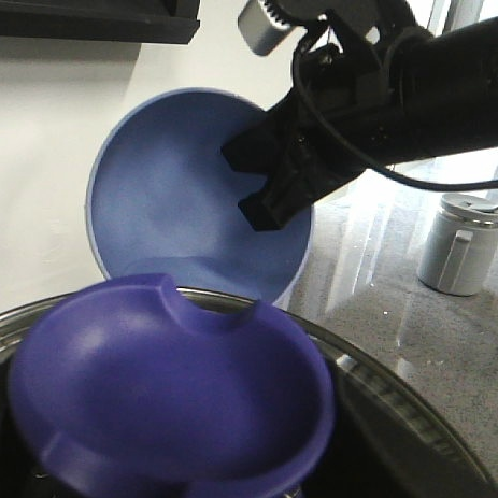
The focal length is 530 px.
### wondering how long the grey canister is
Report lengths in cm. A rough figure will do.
14 cm

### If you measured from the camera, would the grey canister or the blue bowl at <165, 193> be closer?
the blue bowl

